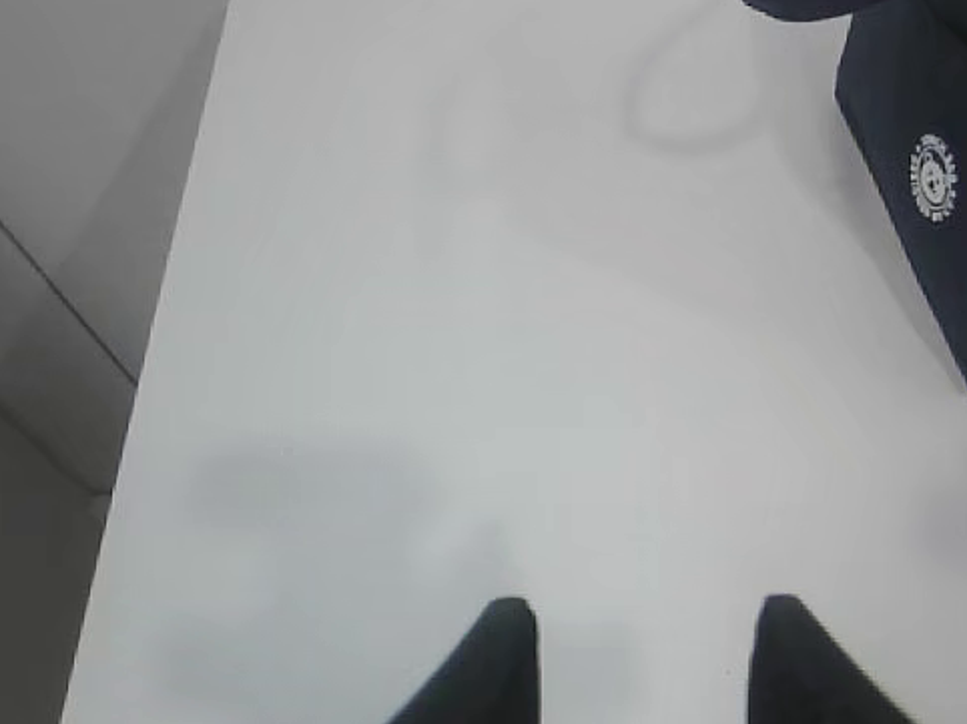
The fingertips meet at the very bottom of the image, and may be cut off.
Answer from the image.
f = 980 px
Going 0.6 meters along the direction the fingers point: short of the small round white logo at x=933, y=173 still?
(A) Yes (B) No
B

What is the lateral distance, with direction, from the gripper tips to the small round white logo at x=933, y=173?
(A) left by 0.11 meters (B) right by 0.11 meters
B

